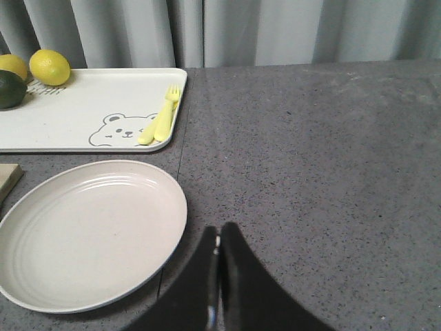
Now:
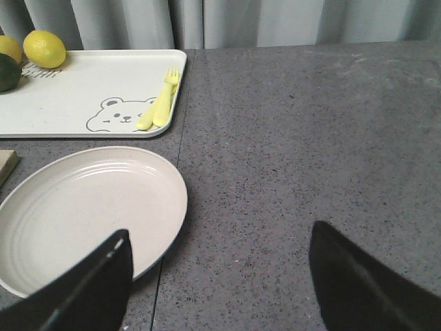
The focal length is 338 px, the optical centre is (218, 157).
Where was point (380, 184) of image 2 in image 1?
[375, 197]
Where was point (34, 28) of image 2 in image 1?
[39, 47]
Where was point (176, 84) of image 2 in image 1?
[177, 101]
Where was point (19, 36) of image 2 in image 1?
[25, 55]
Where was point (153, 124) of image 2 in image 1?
[154, 139]
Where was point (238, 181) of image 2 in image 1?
[237, 193]
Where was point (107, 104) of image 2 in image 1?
[110, 120]
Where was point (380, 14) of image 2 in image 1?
[374, 34]
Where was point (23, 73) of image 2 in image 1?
[28, 90]
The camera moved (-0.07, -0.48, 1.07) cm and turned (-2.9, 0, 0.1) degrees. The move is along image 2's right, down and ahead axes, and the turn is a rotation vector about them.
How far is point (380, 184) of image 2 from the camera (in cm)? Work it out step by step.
Match in image 1: (375, 197)
Lens distortion: small
Corrected for the turn = (375, 197) rotated by (2.9, 0, -0.1) degrees = (374, 179)
Disparity in x = 374 - 380 = -6 px, too small to triangulate
Depth by eye ≈ 39.3 cm
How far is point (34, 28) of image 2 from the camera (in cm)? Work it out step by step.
Match in image 1: (39, 47)
Lens distortion: small
Corrected for the turn = (39, 47) rotated by (2.9, 0, -0.1) degrees = (36, 28)
Disparity in x = 36 - 34 = 2 px, too small to triangulate
Depth by eye ≈ 71.8 cm
